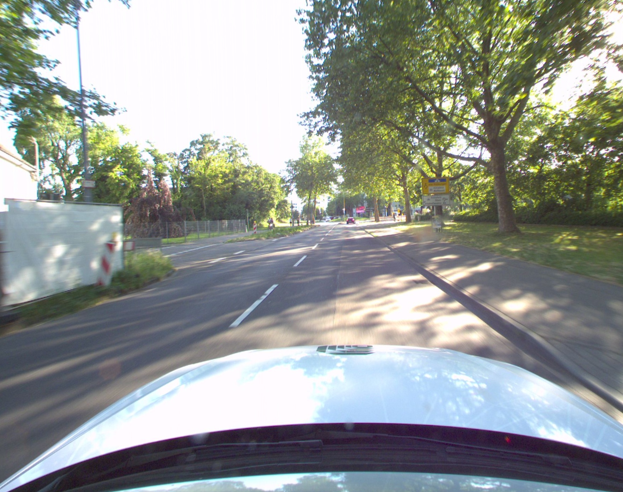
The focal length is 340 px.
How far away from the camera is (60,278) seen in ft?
24.2

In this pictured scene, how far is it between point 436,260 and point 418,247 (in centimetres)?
442

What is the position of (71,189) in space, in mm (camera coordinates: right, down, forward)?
(-36343, -8675, 55112)

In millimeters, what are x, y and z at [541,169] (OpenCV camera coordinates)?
(23275, -7539, 32090)

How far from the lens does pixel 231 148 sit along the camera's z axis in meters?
68.1

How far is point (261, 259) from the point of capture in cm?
1326

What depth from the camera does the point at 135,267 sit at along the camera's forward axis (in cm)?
984

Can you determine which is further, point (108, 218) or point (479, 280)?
point (108, 218)

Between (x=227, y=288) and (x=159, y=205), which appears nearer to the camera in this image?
(x=227, y=288)

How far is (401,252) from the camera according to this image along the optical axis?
13834mm

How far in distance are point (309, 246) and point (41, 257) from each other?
41.3 feet

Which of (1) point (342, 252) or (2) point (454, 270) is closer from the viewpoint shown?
(2) point (454, 270)

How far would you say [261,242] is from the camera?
80.9ft

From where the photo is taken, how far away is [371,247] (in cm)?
1721

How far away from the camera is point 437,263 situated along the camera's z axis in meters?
9.99

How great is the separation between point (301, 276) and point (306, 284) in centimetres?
109

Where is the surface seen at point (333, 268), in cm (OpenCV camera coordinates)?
(71, 64, 1027)

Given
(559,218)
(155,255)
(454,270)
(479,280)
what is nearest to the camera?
(479,280)

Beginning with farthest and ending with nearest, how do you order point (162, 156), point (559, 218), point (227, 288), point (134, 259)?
point (162, 156) > point (559, 218) > point (134, 259) > point (227, 288)

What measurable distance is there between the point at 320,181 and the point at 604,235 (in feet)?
183

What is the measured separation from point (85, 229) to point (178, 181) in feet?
174

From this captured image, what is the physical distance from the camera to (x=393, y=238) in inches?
877

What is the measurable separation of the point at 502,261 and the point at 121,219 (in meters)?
10.4
